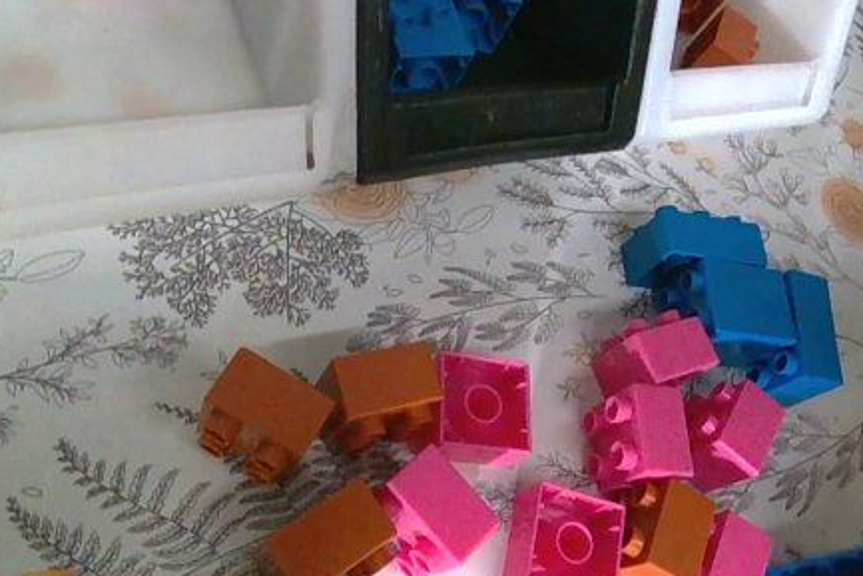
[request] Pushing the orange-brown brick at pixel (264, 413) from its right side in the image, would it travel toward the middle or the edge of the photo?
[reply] the edge
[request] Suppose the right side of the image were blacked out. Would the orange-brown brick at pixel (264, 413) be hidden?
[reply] no
